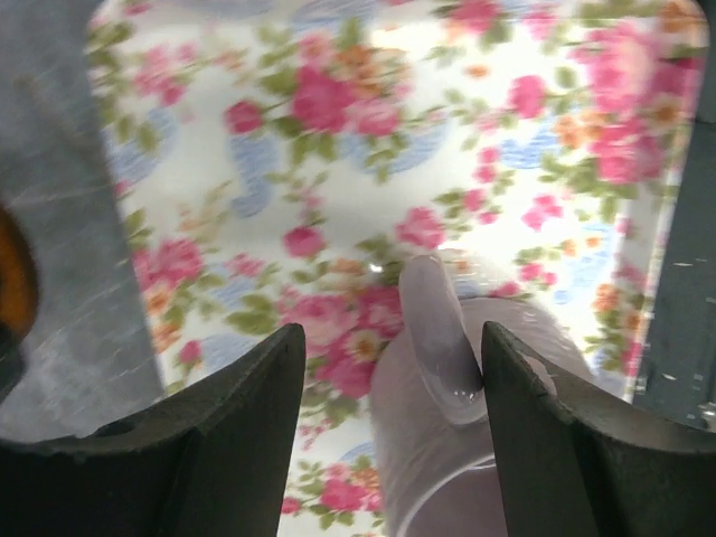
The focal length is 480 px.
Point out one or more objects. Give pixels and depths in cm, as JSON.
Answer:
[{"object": "floral tray", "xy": [363, 147], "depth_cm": 19.0}, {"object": "lilac mug", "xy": [436, 327], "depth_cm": 13.9}]

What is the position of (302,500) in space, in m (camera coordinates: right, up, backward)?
(-0.030, -0.127, -0.265)

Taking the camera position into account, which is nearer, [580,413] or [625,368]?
[580,413]

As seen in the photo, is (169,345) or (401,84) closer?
(401,84)

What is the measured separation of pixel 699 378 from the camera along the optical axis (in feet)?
0.760

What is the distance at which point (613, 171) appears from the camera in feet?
0.626

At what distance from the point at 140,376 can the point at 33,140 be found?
0.112m

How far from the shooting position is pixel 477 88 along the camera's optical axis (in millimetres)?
180

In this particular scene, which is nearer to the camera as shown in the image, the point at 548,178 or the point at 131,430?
the point at 131,430

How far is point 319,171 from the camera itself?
0.194 metres

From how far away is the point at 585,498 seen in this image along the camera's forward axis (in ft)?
0.209

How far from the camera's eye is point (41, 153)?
0.654 ft

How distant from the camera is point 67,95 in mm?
190

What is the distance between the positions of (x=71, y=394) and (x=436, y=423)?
0.186 m

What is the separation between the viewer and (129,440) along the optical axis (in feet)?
0.217

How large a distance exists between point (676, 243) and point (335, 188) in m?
0.153

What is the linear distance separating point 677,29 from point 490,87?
6.8 cm

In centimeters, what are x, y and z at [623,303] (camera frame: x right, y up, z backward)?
(12.0, -1.6, -20.8)
